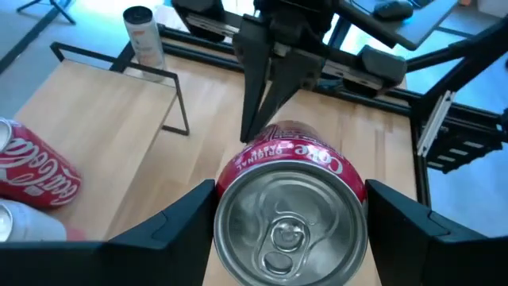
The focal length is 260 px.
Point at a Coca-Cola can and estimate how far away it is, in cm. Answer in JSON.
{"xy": [290, 229], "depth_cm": 9.2}
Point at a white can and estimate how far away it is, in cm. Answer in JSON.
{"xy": [27, 226], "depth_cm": 20.4}
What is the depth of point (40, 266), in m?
0.036
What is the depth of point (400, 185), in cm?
55.4
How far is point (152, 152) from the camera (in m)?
0.520
